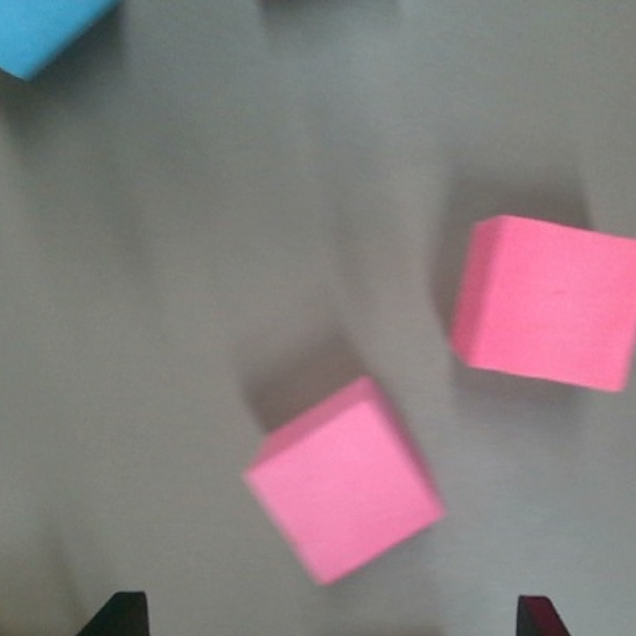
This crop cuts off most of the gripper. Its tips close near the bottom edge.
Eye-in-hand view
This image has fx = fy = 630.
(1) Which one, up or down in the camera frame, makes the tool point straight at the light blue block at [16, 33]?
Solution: up
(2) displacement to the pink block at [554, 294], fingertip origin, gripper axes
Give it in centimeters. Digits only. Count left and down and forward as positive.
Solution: (-8.1, -9.4, 8.5)
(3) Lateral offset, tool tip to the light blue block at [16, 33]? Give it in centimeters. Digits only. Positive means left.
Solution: 13.1
